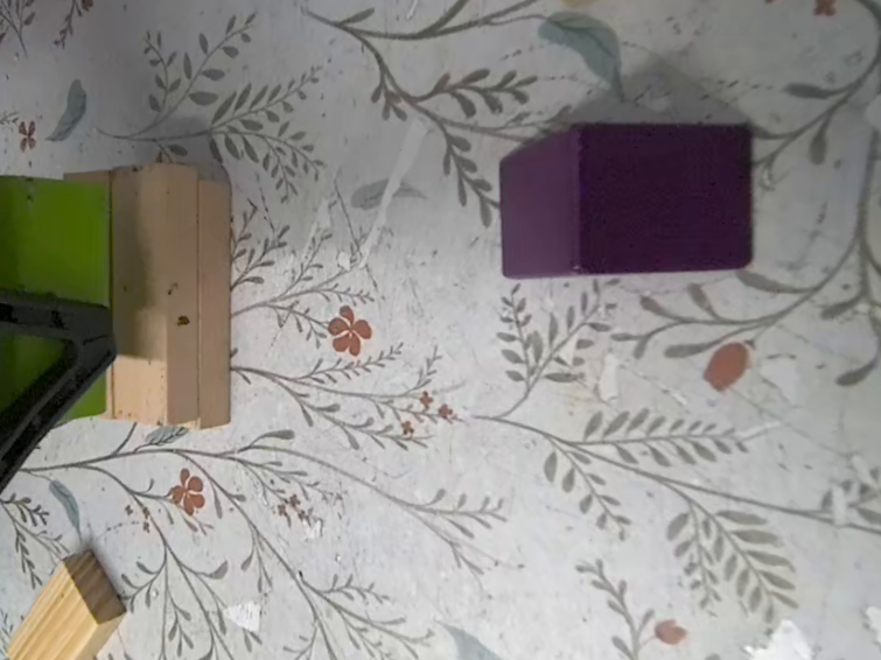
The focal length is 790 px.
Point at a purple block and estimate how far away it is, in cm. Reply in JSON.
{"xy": [620, 201], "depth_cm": 16.4}
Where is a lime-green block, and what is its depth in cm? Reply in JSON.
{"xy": [28, 225], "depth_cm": 20.8}
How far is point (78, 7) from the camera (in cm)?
29.6
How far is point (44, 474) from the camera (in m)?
0.327
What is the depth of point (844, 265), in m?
0.161
